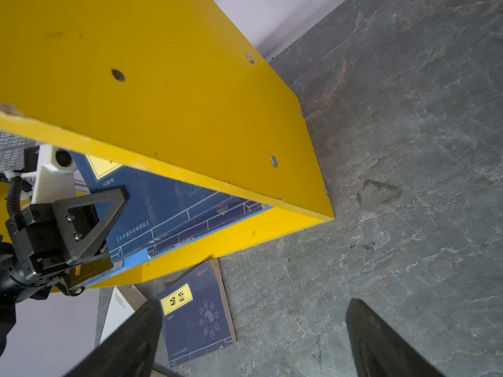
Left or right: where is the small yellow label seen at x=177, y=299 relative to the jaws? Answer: The answer is left.
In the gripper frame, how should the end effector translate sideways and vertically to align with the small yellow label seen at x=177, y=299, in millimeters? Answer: You'd move 151 millimeters left and 302 millimeters down.
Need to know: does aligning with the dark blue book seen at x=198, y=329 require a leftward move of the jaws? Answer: yes
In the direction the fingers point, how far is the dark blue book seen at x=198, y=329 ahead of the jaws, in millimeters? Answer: 187 millimeters.
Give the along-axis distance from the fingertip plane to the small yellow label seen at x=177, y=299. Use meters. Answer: 0.242 meters forward.
